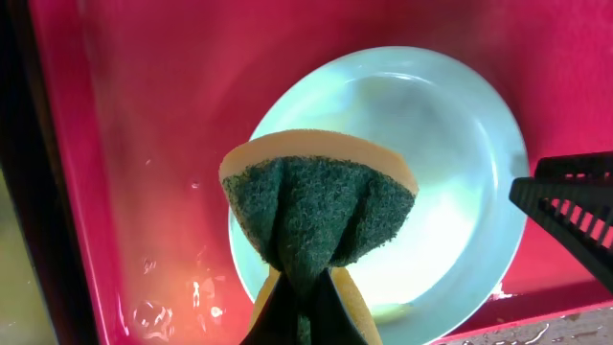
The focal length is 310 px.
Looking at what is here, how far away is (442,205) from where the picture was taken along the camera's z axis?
0.679ft

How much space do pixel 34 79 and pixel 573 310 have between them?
37.9cm

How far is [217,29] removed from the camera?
0.17 m

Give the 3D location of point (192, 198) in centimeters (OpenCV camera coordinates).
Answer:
(-6.5, 1.4, 17.6)

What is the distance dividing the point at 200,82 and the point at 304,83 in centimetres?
5.6

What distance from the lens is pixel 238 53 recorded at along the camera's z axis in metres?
0.17

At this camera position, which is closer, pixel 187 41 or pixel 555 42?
pixel 187 41

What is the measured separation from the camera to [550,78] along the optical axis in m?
0.21

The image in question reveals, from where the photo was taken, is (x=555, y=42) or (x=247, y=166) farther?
(x=555, y=42)

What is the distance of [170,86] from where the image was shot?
0.17 meters

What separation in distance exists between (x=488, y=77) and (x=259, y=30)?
0.15m

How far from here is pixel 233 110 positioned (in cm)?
17.3

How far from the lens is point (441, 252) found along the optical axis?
213mm

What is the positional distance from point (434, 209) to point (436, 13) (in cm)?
12.3

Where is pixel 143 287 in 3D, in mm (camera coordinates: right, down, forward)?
(-94, 65, 177)

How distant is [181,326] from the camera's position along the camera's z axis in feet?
0.61

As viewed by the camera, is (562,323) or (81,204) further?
(562,323)

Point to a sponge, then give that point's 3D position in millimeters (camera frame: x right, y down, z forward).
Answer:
(316, 205), at (2, 8, 78)
